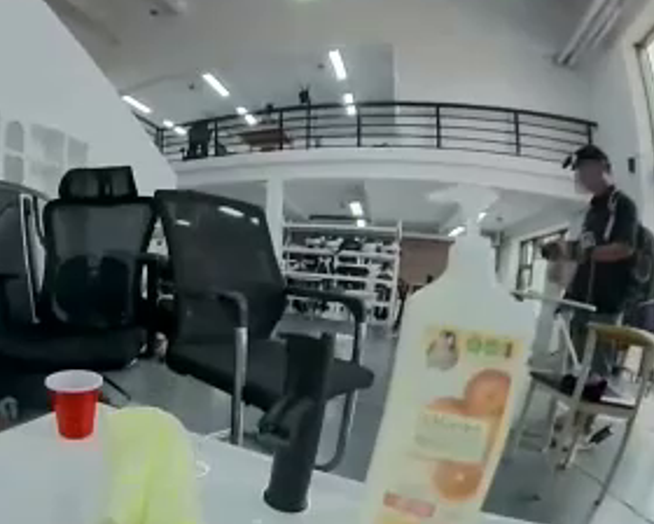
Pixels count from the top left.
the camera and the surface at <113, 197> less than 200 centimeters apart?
yep
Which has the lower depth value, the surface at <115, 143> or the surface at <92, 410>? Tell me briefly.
the surface at <92, 410>
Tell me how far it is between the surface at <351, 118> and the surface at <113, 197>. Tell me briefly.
It's about 552 centimeters.
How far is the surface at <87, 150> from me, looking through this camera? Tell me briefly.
282 centimeters or so.
